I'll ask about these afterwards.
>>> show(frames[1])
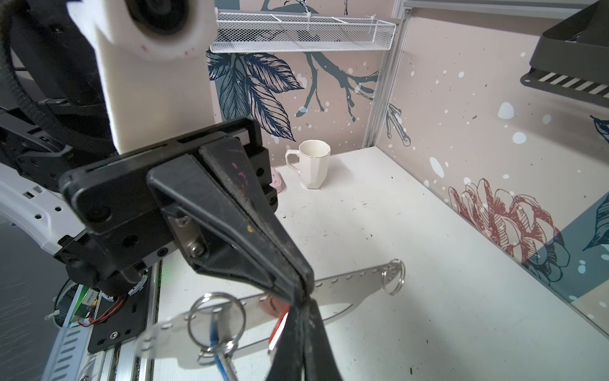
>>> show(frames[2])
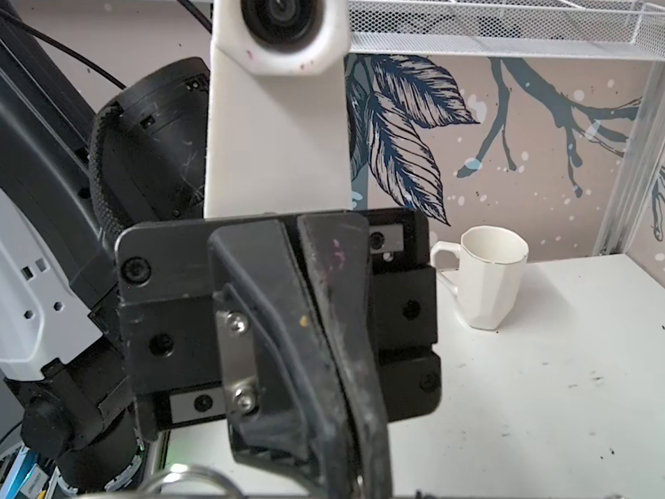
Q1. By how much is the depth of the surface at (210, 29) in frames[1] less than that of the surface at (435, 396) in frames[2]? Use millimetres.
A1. 79 mm.

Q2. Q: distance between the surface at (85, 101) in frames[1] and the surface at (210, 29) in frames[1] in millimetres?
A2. 112 mm.

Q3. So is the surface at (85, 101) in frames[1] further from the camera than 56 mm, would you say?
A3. Yes.

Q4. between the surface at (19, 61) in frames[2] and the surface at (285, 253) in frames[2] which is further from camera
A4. The surface at (19, 61) in frames[2].

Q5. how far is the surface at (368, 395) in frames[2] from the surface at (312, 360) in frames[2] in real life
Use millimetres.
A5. 13 mm.

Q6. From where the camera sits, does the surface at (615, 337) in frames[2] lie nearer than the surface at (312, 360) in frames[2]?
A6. No.

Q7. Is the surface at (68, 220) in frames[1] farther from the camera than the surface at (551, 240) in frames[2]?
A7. No.

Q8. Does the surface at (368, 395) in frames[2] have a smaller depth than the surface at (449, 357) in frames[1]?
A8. Yes.

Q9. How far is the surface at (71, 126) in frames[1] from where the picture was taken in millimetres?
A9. 146 mm.

